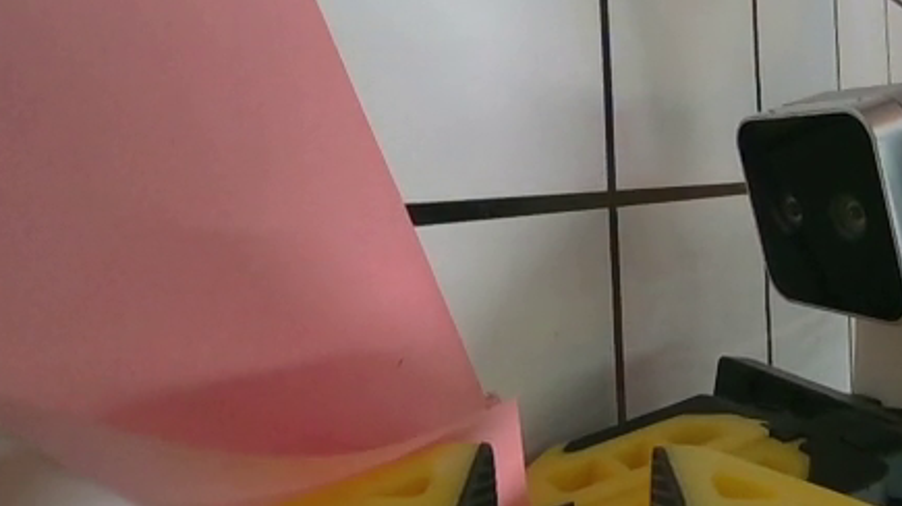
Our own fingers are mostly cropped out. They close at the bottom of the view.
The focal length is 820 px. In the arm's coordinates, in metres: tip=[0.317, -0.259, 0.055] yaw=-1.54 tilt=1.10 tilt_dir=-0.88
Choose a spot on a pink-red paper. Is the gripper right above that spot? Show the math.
Pink-red paper: pixel (166, 276)
Spot straight below the gripper: (302, 438)
Offset right in the picture: about -0.022 m
Offset up in the picture: about 0.024 m
Picture right, in the arm's axes = (cos(yaw), sin(yaw)) = (cos(-1.54), sin(-1.54)) = (0.031, -1.000)
Picture up, in the arm's axes = (-sin(yaw), cos(yaw)) = (1.000, 0.031)
Move = offset right * picture right + offset up * picture up = -0.022 * (0.031, -1.000) + 0.024 * (1.000, 0.031) = (0.023, 0.023) m
Goal = tip + move = (0.317, -0.259) + (0.023, 0.023) = (0.340, -0.236) m
Distance to move = sqrt(0.023^2 + 0.023^2) = 0.033 m
Lined up (within 0.02 m)? 0.033 >= 0.02, so no
